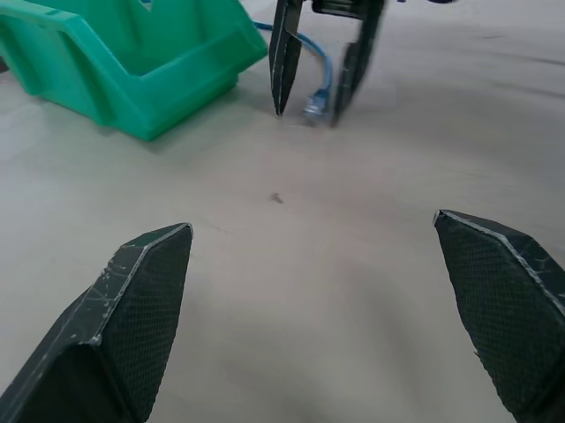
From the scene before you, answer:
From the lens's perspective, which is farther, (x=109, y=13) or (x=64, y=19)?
(x=109, y=13)

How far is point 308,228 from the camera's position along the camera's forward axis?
0.154 metres

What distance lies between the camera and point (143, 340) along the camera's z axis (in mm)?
68

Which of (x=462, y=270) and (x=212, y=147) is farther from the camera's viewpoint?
(x=212, y=147)

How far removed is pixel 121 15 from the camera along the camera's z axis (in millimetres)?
286

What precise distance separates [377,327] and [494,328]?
0.044 metres

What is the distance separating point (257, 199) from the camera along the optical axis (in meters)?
0.170

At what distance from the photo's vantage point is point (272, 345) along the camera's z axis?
110 mm

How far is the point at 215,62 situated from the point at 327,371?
19.8cm

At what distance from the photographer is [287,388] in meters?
0.103

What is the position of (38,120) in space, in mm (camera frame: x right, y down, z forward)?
(-162, -62, 229)

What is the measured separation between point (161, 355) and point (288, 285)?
0.062 metres

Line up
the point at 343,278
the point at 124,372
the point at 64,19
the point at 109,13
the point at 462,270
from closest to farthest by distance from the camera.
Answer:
the point at 124,372
the point at 462,270
the point at 343,278
the point at 64,19
the point at 109,13

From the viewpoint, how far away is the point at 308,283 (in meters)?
0.131

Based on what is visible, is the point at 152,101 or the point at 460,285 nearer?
the point at 460,285

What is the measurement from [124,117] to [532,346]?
8.44 inches

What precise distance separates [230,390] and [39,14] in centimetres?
21.8

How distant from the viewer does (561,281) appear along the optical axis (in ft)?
0.203

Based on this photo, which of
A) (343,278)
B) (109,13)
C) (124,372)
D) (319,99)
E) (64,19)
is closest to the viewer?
(124,372)

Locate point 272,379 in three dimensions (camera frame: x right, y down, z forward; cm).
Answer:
(-0.3, 4.9, 10.3)

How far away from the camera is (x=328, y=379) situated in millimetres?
106

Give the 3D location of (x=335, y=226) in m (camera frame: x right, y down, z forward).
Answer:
(0.024, 0.006, 0.153)

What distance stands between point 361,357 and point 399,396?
16 millimetres
